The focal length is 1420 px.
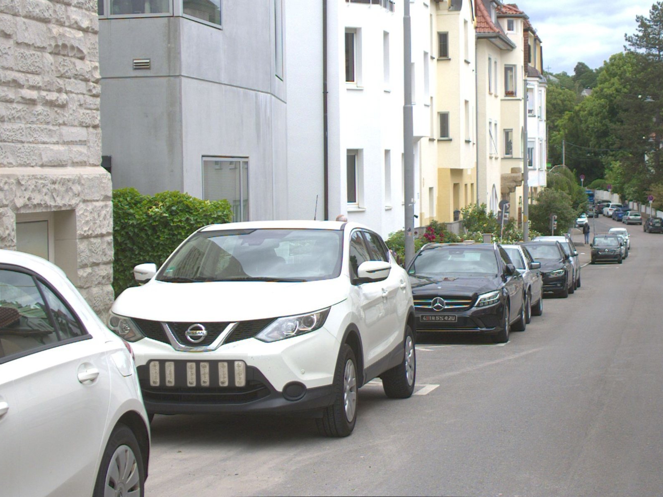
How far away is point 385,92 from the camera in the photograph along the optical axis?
3727 centimetres

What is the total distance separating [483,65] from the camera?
2505 inches

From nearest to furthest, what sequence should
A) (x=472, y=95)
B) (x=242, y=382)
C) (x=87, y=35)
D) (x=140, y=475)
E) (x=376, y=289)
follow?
1. (x=140, y=475)
2. (x=242, y=382)
3. (x=376, y=289)
4. (x=87, y=35)
5. (x=472, y=95)

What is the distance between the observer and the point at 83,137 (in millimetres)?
15065

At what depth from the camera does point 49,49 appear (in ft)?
46.8

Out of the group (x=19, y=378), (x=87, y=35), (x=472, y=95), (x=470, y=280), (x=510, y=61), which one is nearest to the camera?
(x=19, y=378)

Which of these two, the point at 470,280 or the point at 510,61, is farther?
the point at 510,61

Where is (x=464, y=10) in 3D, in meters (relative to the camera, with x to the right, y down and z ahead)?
(5.22, -9.28, 55.72)

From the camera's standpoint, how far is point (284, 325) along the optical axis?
9.63 m

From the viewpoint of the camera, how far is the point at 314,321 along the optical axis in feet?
31.7

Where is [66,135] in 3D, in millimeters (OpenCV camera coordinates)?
(-2736, -1163, 14706)

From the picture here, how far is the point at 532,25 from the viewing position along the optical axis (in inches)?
2953

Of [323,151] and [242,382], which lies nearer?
[242,382]

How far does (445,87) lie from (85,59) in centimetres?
4125

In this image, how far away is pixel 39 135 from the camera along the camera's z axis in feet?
46.2

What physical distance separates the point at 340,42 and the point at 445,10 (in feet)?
66.2

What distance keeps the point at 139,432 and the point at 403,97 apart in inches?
1308

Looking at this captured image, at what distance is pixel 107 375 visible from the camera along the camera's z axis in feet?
19.4

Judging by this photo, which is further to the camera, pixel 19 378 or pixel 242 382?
pixel 242 382

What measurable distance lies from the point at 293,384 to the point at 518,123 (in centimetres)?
6514

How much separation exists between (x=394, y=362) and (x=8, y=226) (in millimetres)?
4142

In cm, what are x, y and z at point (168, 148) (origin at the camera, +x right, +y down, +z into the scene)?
(-259, -157, 2253)

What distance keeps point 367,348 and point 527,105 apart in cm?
6401
